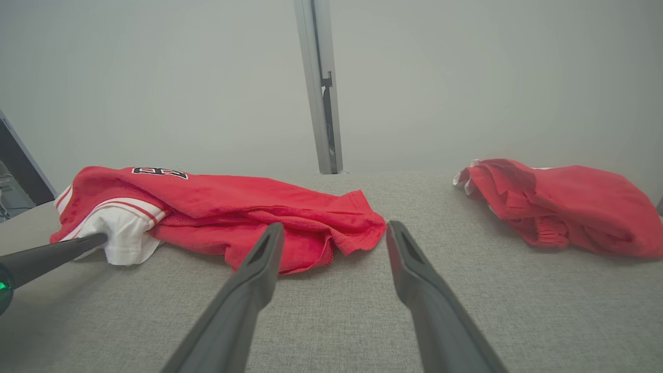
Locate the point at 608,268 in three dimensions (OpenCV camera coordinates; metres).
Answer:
(0.233, 0.052, 0.203)

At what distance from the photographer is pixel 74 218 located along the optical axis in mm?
300

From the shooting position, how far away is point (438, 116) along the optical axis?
63.1 cm

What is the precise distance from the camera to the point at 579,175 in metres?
0.265

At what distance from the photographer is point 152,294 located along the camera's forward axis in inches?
8.85

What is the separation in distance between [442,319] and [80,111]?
3.388ft

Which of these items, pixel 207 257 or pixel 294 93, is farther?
pixel 294 93

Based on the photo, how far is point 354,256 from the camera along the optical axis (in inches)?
9.40

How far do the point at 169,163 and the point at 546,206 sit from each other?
882 mm

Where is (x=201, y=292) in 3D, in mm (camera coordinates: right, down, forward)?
(-112, 75, 221)

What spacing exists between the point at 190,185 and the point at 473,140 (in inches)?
25.69

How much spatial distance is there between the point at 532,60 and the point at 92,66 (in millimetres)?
1069

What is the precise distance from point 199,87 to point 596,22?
2.965ft

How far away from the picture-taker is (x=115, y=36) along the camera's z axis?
59.6 cm

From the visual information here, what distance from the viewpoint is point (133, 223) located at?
0.256 meters

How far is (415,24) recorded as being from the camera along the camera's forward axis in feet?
1.763

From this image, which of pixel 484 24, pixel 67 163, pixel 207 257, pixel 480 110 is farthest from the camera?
pixel 67 163

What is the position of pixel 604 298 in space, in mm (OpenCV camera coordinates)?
(205, 69, 180)

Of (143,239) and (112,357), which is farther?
(143,239)

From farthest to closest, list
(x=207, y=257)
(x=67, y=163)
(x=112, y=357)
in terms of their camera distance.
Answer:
(x=67, y=163), (x=207, y=257), (x=112, y=357)

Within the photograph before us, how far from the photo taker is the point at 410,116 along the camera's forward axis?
2.097ft

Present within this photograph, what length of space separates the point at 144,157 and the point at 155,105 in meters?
0.177

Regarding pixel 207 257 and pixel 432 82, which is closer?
pixel 207 257
